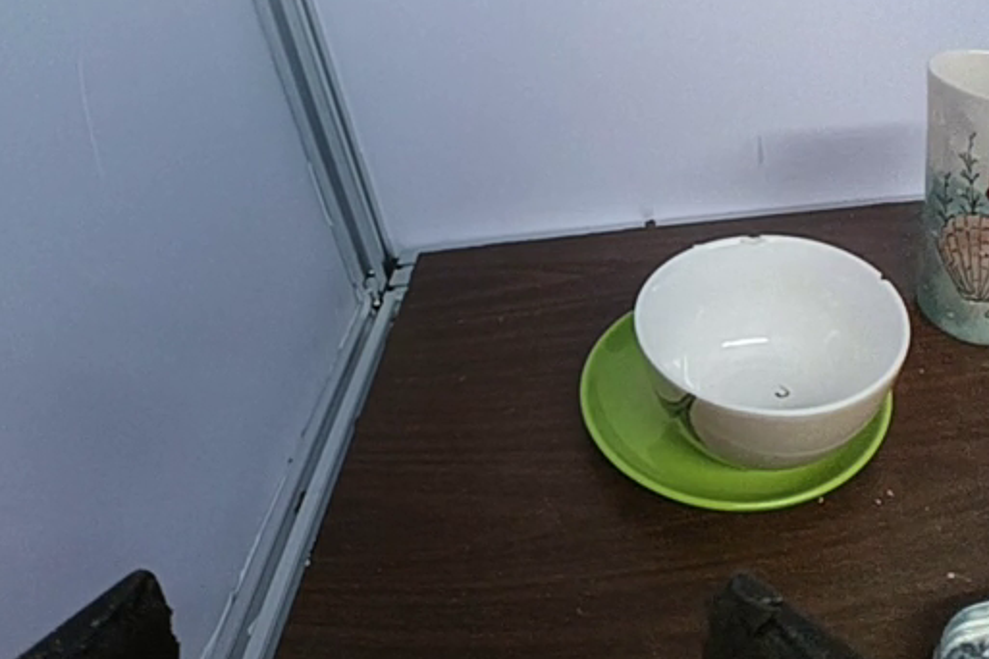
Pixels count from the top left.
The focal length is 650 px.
> Tell me whether the green saucer at (629,422) is left or right of the shell-pattern mug in the image.
left
> To get the green saucer at (629,422) to the shell-pattern mug, which way does it have to go in the frame: down or up?
up
